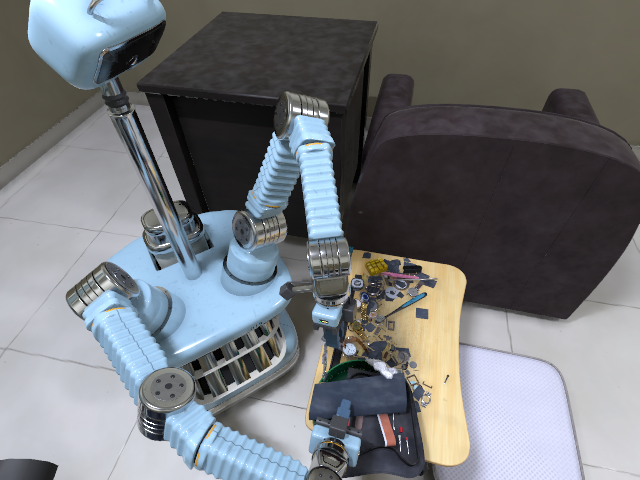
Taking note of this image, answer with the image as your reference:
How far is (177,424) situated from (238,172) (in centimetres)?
93.2

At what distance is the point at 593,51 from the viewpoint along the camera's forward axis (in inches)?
68.44

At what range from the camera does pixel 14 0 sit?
6.266 feet

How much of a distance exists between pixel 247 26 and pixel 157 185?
35.91 inches

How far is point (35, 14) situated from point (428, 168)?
0.88 m

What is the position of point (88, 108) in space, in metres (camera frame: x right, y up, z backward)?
(-1.506, 0.855, -2.451)

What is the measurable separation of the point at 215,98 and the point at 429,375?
0.99m

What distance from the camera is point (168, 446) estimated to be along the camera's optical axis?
3.782ft

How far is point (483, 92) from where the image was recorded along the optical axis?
1.99 m

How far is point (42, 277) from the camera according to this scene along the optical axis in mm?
1596

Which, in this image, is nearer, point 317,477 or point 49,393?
point 317,477

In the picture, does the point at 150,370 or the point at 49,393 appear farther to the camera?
the point at 49,393

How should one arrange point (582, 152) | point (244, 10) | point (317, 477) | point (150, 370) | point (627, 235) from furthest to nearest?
point (244, 10)
point (627, 235)
point (582, 152)
point (150, 370)
point (317, 477)

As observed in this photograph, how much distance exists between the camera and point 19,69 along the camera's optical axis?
1.99 metres

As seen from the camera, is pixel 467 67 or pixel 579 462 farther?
pixel 467 67

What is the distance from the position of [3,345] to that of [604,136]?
2.05 metres

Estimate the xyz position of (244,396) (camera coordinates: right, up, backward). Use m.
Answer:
(-0.243, -0.503, -1.212)

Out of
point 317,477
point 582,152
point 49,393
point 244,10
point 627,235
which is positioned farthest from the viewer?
point 244,10

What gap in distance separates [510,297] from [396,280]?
1.574ft

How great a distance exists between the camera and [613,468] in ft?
3.58

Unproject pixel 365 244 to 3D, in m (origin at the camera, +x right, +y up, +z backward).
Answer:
(0.162, -0.016, -1.338)

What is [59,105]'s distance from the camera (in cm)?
225.2

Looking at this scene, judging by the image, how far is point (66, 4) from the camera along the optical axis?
52.2 cm
